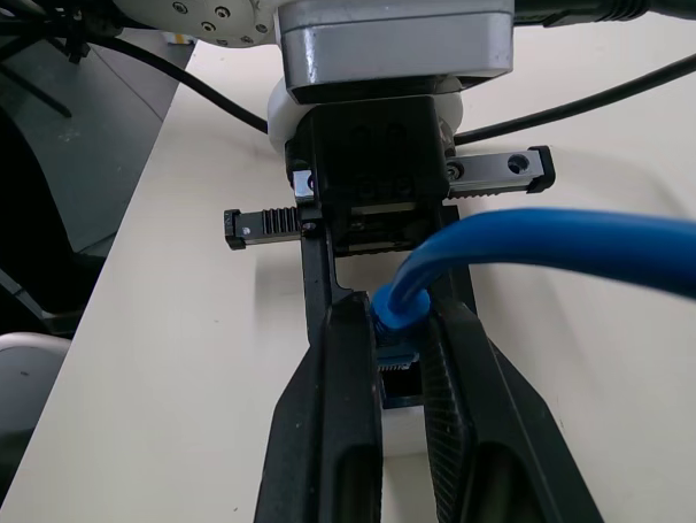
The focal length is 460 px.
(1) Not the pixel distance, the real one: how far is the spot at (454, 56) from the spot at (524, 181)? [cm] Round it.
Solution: Around 7 centimetres.
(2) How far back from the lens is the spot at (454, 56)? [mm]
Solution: Around 76 millimetres.
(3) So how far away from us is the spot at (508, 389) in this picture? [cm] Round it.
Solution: Around 7 centimetres.
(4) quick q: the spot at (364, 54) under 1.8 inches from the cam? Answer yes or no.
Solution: No.
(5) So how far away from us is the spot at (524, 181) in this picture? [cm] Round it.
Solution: Around 13 centimetres.
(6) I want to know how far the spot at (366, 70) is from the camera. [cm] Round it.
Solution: Around 8 centimetres.
